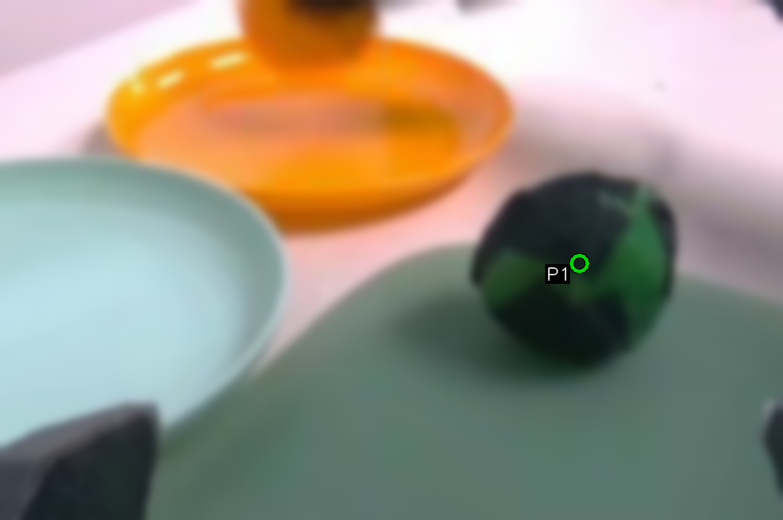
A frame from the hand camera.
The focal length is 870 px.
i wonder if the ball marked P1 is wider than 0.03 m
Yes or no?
yes
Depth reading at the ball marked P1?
0.255 m
